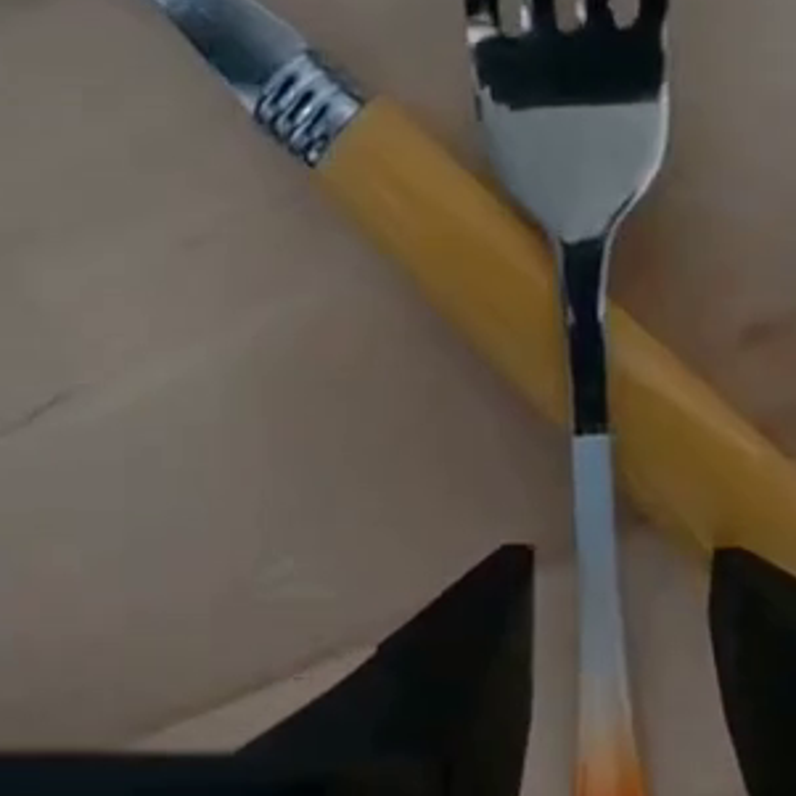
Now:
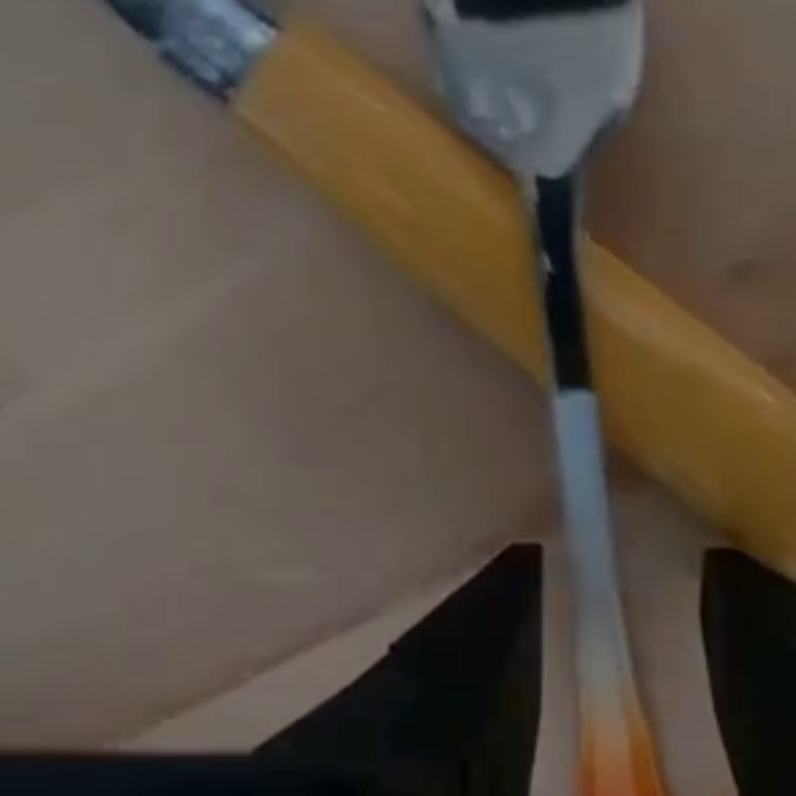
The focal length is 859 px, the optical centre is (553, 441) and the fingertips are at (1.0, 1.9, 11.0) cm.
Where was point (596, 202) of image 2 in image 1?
[618, 267]
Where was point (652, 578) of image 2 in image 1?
[650, 620]
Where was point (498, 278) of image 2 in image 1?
[530, 330]
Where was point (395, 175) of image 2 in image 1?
[445, 235]
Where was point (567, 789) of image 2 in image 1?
out of view
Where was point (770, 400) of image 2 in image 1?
[762, 455]
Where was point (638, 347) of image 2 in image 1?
[649, 398]
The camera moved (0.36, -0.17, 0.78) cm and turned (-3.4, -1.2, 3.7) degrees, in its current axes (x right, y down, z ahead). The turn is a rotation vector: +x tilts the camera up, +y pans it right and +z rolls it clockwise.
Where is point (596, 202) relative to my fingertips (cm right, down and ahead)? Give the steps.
In image 1: (618, 267)
Lens distortion: small
Without the rotation = (618, 267) rotated by (3.4, 1.2, -3.7) degrees = (624, 208)
Parallax in x = 624 − 596 = 28 px
Pixels from centre = 624 − 553 = 71 px
Depth = (focal length × move right − pixels from centre × move ahead) ÷ parallax = (859 × 0.36 − 71 × 0.78) ÷ 28 = (309.24 − 55.38) ÷ 28 = 253.86 ÷ 28 = 9.1 cm
Right of the camera = (x − centre x) × depth ÷ focal length = (596 − 553) × 9.1 ÷ 859 = 0.5 cm
Down from the camera = (y − centre y) × depth ÷ focal length = (202 − 441) × 9.1 ÷ 859 = -2.5 cm
Offset = (right, down, depth) − fingertips = (0.5, -2.5, 9.1) − (1.0, 1.9, 11.0) = (-0.5, -4.4, -1.9) cm
Between the fingers? no
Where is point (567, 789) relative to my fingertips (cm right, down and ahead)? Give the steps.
In image 1: out of view, so can't triangulate
Estimated depth ≈ 12.3 cm
Right of the camera = (x − centre x) × depth ÷ focal length = (567 − 553) × 12.3 ÷ 859 = 0.2 cm
Down from the camera = (y − centre y) × depth ÷ focal length = (789 − 441) × 12.3 ÷ 859 = 5.0 cm
Offset = (right, down, depth) − fingertips = (0.2, 5.0, 12.3) − (1.0, 1.9, 11.0) = (-0.8, 3.1, 1.3) cm
Between the fingers? no
